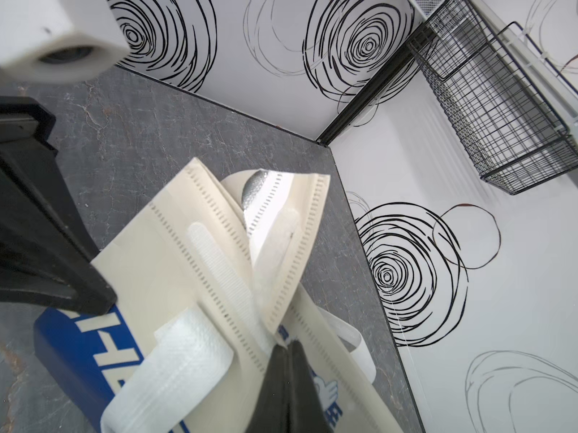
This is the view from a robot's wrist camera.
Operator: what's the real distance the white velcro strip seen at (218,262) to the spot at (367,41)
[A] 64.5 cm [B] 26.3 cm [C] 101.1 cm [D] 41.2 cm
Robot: [A] 64.5 cm
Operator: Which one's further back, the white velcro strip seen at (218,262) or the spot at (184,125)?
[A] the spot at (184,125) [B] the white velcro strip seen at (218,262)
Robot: [A] the spot at (184,125)
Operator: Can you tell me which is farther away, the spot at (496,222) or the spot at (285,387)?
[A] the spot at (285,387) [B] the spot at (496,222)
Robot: [B] the spot at (496,222)
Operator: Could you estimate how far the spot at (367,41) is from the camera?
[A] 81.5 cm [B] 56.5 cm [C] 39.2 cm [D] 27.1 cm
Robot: [B] 56.5 cm
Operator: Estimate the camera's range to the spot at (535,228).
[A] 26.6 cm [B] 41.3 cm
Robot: [B] 41.3 cm
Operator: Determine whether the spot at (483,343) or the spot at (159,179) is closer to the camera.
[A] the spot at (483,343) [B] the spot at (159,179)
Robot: [B] the spot at (159,179)
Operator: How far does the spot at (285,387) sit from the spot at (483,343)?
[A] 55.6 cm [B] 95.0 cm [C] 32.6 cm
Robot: [A] 55.6 cm
